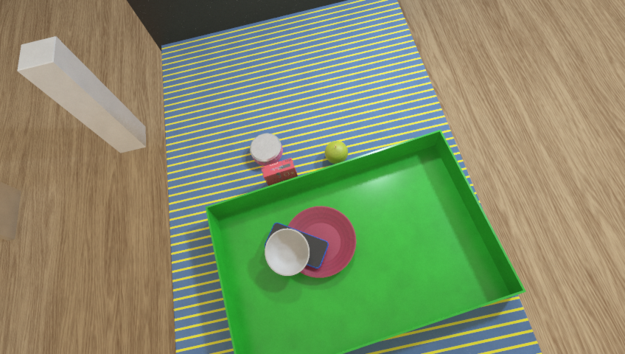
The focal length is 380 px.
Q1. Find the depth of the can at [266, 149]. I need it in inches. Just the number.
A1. 39.9

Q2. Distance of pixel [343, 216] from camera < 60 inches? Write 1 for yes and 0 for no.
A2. 1

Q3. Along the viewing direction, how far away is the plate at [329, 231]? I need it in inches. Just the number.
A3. 36.8

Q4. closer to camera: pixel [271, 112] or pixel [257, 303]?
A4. pixel [257, 303]

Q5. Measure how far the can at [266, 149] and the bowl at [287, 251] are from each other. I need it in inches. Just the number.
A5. 11.1

